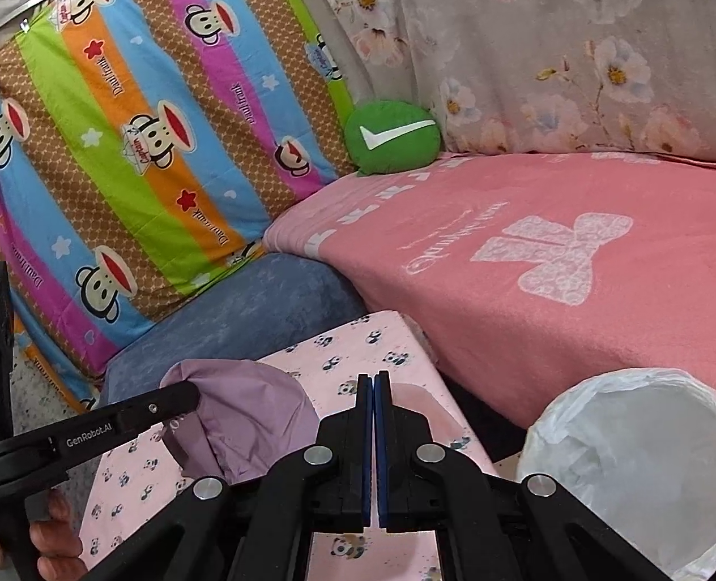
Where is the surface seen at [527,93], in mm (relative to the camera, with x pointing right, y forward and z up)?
(467, 791, 560)

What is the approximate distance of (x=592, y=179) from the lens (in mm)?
624

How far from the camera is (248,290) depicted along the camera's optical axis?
0.944 meters

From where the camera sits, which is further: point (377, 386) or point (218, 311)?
point (218, 311)

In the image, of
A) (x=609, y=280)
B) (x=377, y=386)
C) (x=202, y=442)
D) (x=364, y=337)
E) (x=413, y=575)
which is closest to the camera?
(x=377, y=386)

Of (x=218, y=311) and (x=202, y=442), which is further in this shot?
(x=218, y=311)

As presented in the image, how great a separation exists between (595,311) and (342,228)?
0.645 meters

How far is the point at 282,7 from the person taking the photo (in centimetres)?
91.6

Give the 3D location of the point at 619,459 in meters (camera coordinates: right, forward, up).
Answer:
(0.347, 0.331, -0.223)

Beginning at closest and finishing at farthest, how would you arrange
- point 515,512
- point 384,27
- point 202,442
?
point 515,512 → point 202,442 → point 384,27

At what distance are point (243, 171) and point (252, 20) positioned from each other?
55.3 cm

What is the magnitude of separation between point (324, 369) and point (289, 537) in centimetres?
47.3

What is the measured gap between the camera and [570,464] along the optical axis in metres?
0.327

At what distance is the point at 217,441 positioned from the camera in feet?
0.617

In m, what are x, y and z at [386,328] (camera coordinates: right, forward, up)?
(0.044, 0.556, -0.060)

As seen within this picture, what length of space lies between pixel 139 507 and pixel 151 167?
85.2 cm

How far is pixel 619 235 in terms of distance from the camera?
17.31 inches

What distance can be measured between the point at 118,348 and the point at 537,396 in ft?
3.585

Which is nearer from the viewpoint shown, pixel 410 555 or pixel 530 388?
pixel 410 555

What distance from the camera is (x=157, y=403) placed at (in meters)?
0.160

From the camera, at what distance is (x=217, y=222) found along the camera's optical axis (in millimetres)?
1015

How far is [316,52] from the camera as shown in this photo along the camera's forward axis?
1054 millimetres

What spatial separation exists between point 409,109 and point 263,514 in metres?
1.331
